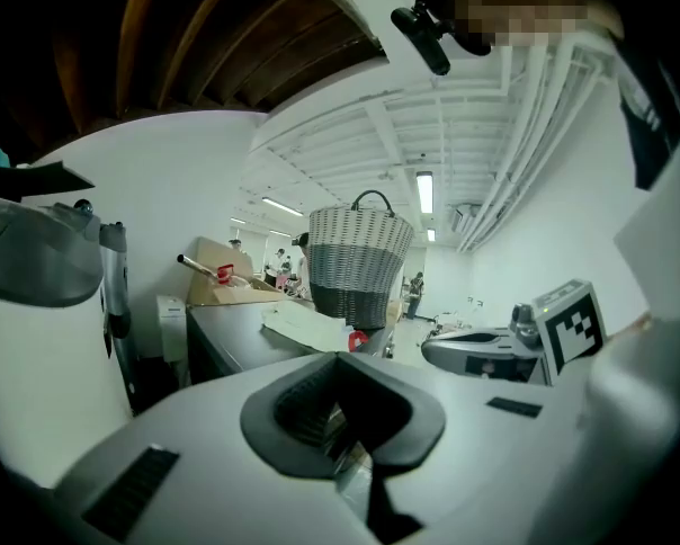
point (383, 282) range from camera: 0.6 m.
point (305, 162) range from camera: 2.4 m.
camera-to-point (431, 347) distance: 0.2 m.
